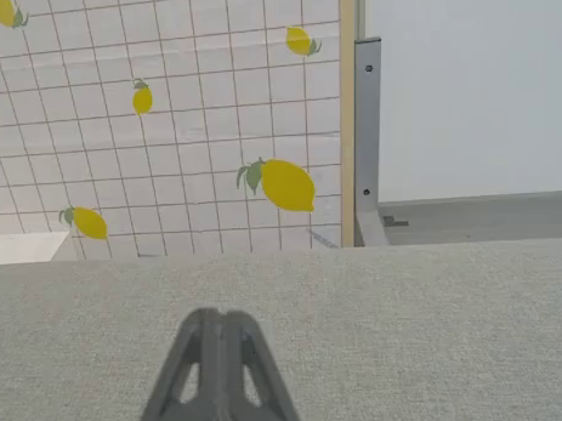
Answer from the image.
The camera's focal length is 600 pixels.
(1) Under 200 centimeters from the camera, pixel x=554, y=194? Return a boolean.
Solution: True
